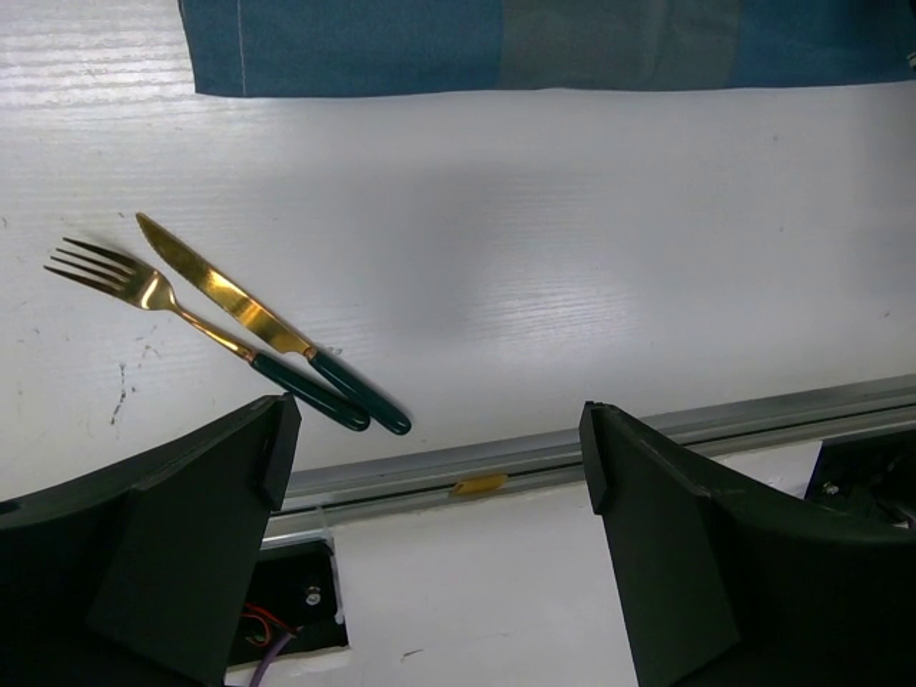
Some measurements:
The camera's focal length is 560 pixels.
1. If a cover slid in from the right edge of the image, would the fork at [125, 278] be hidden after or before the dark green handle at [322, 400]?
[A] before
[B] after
[B]
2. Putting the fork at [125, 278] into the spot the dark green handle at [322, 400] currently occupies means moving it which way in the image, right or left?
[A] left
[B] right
[B]
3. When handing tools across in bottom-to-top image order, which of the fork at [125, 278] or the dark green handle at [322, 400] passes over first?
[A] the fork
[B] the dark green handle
[B]
